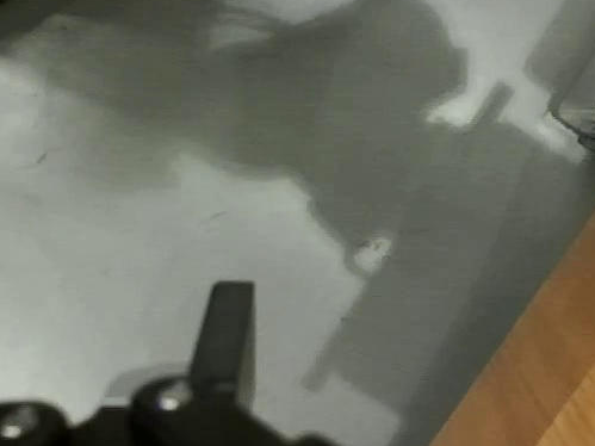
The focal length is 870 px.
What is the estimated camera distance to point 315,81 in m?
1.007

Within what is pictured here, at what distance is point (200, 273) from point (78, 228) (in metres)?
0.157

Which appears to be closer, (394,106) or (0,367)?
(394,106)

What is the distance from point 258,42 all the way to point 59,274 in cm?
37.1

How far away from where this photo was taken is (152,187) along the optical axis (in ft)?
3.441

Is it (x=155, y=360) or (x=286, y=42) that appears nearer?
(x=286, y=42)

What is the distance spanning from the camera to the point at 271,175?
1.031m

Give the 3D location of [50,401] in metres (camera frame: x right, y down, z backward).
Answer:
(-0.305, 0.222, -1.099)

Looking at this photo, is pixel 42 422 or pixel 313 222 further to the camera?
pixel 313 222

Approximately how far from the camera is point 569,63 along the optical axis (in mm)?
964

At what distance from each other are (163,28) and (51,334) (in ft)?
1.302

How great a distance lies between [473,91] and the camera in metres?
0.985

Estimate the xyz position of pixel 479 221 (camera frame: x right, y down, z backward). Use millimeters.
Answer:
(213, -2, -1009)

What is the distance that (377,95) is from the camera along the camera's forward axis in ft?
3.282

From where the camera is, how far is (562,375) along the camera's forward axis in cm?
72.1

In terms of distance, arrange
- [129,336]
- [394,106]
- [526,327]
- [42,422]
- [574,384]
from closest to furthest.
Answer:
1. [42,422]
2. [574,384]
3. [526,327]
4. [394,106]
5. [129,336]

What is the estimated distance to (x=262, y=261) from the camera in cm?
104.9

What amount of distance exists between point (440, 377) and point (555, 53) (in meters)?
0.400

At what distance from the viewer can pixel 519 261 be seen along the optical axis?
1.010 metres

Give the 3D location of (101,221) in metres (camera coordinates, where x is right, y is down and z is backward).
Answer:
(-0.234, -0.002, -1.061)

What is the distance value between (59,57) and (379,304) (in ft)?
1.560

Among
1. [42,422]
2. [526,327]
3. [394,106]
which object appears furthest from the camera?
[394,106]

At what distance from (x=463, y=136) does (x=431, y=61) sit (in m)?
0.093
